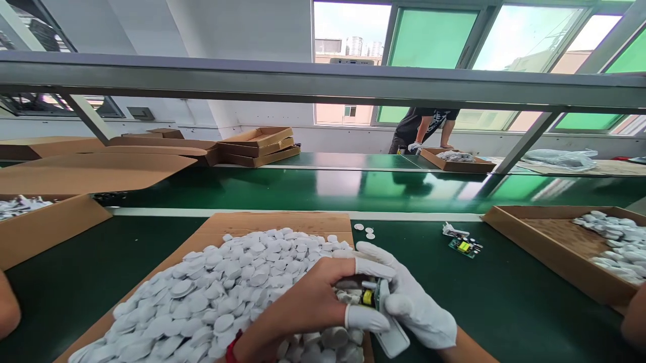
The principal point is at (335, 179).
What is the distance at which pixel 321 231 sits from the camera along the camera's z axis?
0.405 meters

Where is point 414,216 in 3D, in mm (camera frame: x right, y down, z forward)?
(234, 147, 468)

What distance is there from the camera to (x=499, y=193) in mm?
3707

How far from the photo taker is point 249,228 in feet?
1.338

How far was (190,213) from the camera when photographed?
44.4cm

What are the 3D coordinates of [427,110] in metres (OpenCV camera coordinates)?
(0.786, -0.792, 1.350)

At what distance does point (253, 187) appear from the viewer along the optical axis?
0.912 m

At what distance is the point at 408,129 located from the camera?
64.69 inches

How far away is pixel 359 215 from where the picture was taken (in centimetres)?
46.2

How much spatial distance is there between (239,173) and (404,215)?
0.882 metres

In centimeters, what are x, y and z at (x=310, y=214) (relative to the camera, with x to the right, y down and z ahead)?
(-7.2, 13.5, 45.6)

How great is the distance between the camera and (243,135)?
1021mm

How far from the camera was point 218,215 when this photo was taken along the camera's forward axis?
0.445 metres
